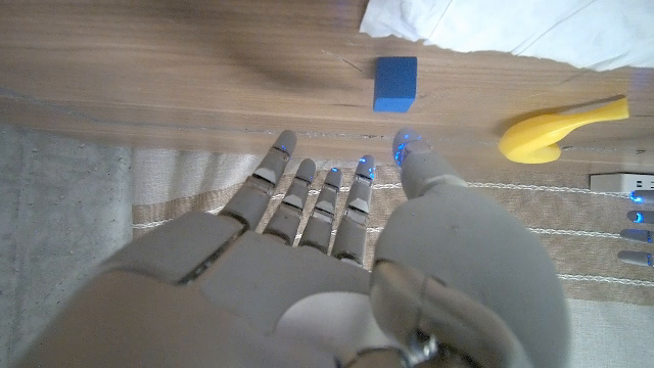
**Question:** Tell me the width of the small blue block in the real world.
Options: 0.7 centimeters | 2.6 centimeters | 1.3 centimeters | 5.0 centimeters
**Answer:** 2.6 centimeters

**Question:** Give me the range from the camera to the small blue block.
Options: 14.7 centimeters | 7.1 centimeters | 30.6 centimeters | 3.4 centimeters
**Answer:** 14.7 centimeters

